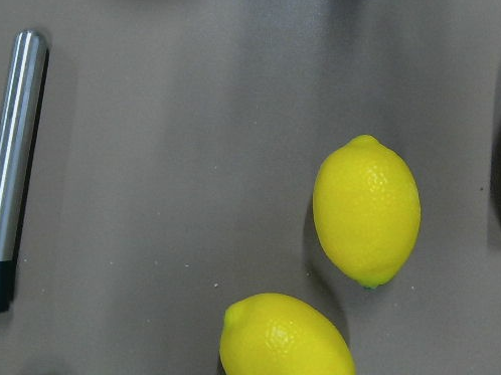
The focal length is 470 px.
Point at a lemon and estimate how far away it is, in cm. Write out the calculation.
Position in the image: (275, 335)
Opposite edges: (222, 333), (339, 333)
Apparent span = 339 − 222 = 117 px
Physical span ≈ 7.0 cm
Distance = focal length × physical span ÷ apparent span = 470 × 7.0 ÷ 117 = 28.1 cm
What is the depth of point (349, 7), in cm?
35.2
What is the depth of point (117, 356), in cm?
32.9
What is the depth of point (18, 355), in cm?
33.5
